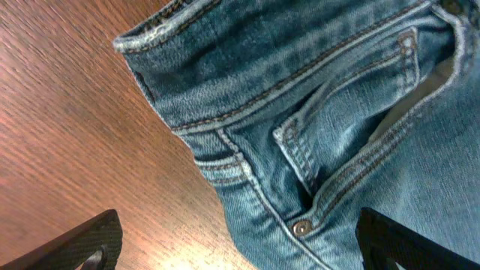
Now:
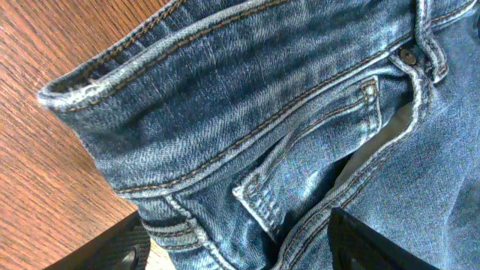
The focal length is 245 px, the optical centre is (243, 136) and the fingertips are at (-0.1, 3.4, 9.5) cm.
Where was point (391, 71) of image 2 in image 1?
[431, 22]
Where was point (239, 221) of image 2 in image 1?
[278, 165]
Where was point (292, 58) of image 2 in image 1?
[329, 7]
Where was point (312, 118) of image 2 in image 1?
[347, 70]
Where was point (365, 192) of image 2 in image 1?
[400, 149]
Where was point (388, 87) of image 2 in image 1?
[428, 39]
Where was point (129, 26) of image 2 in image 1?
out of view
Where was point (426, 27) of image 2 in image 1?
out of view
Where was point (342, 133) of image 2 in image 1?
[377, 87]
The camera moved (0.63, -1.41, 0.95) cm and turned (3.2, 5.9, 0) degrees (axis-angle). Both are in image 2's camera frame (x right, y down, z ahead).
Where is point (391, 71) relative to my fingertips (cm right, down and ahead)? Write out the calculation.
In image 1: (431, 22)
Lens distortion: small
Corrected for the turn = (431, 22) rotated by (-3.2, -5.9, 0) degrees = (390, 45)
Shift in y = 45 − 71 = -26 px
Pixels from centre = 45 − 136 = -91 px
Depth = (focal length × move down − pixels from centre × move ahead) / shift = (245 × (-1.41) − (-91) × 0.95) / (-26) = (-345.45 − (-86.45)) / (-26) = -259 / (-26) = 10.0 cm
Right of the camera = (x − centre x) × depth / focal length = (391 − 243) × 10.0 / 245 = 6.0 cm
Down from the camera = (y − centre y) × depth / focal length = (71 − 136) × 10.0 / 245 = -2.7 cm
Offset = (right, down, depth) − fingertips = (6.0, -2.7, 10.0) − (-0.1, 3.4, 9.5) = (6.1, -6.1, 0.5) cm
Between the fingers? no
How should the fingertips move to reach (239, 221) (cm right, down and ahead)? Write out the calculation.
In image 1: (278, 165)
Lens distortion: small
Corrected for the turn = (278, 165) rotated by (-3.2, -5.9, 0) degrees = (253, 179)
Shift in y = 179 − 221 = -42 px
Pixels from centre = 179 − 136 = 43 px
Depth = (focal length × move down − pixels from centre × move ahead) / shift = (245 × (-1.41) − 43 × 0.95) / (-42) = (-345.45 − 40.85) / (-42) = -386.3 / (-42) = 9.2 cm
Right of the camera = (x − centre x) × depth / focal length = (239 − 243) × 9.2 / 245 = -0.2 cm
Down from the camera = (y − centre y) × depth / focal length = (221 − 136) × 9.2 / 245 = 3.2 cm
Offset = (right, down, depth) − fingertips = (-0.2, 3.2, 9.2) − (-0.1, 3.4, 9.5) = (-0.1, -0.2, -0.3) cm
Between the fingers? yes
